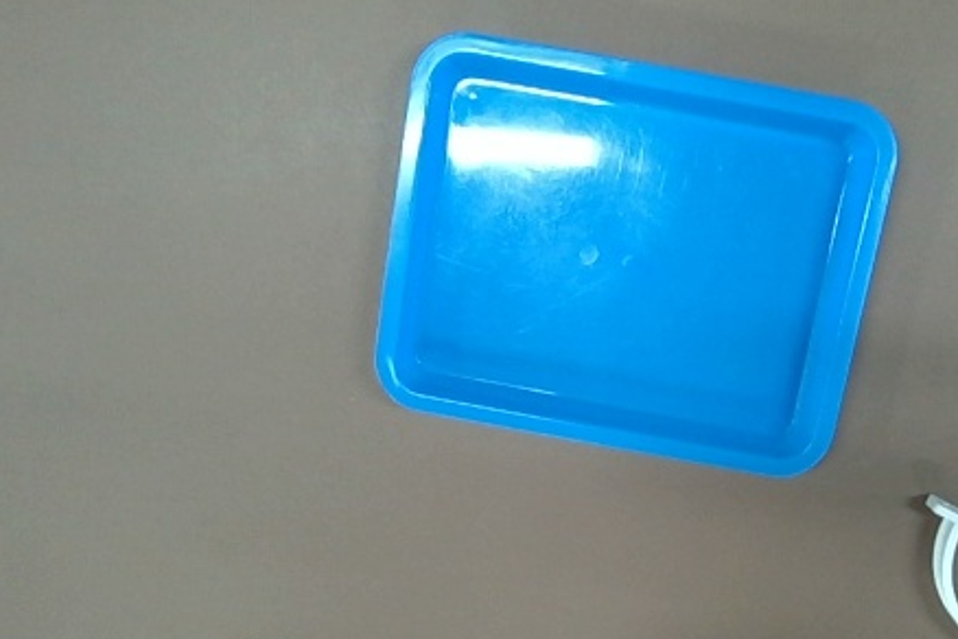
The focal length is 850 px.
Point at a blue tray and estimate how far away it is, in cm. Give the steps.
Pixel: (633, 246)
Opposite edges: (395, 214), (864, 297)
Apparent span = sqrt((864 - 395)^2 + (297 - 214)^2) = 476 px
True span ≈ 33.3 cm
Distance from the camera = focal length * true span / apparent span = 850 * 33.3 / 476 = 59.5 cm
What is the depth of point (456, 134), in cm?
60.4
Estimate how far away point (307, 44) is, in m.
0.599
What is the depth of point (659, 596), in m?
0.663
